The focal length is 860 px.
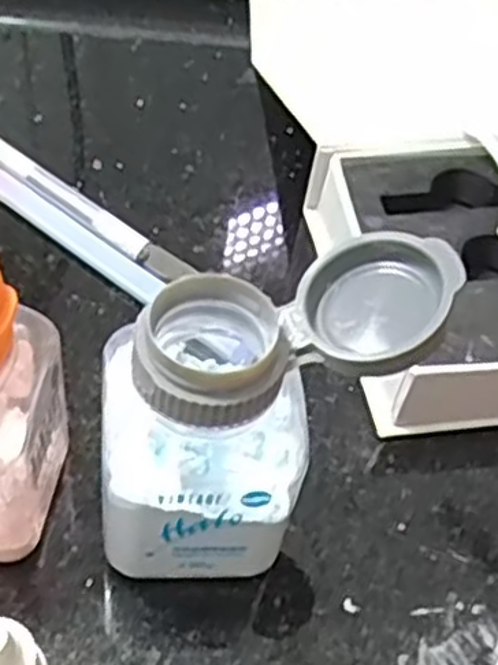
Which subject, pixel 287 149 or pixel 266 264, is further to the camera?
pixel 287 149

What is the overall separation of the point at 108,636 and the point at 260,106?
20.3 centimetres

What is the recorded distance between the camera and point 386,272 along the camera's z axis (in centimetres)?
17.2

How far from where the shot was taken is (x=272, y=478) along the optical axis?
0.617 feet

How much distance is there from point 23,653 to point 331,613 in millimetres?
72

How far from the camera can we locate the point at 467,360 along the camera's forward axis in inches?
8.79

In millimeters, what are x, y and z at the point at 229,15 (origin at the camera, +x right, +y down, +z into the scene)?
(-9, -125, 359)

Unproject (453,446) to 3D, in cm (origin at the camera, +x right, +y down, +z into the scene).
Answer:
(5.4, 3.1, 23.3)

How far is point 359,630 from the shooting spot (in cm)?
19.7

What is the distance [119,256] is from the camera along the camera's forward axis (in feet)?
0.852

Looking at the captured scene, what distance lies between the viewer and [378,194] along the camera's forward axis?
0.859 ft

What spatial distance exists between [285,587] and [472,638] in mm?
44

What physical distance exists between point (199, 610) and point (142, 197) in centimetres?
14.1

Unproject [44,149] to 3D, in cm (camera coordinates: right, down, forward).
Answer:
(-6.9, -6.1, 29.1)

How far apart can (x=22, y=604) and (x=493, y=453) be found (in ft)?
0.419

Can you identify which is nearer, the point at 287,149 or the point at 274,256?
the point at 274,256

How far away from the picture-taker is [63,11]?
0.355 metres

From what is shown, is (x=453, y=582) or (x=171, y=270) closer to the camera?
(x=453, y=582)

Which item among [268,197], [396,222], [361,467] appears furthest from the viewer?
[268,197]

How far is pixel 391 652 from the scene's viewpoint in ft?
0.637

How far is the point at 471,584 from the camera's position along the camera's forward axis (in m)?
0.208

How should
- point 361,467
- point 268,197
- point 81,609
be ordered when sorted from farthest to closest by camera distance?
point 268,197 → point 361,467 → point 81,609

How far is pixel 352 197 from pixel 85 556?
0.418 ft
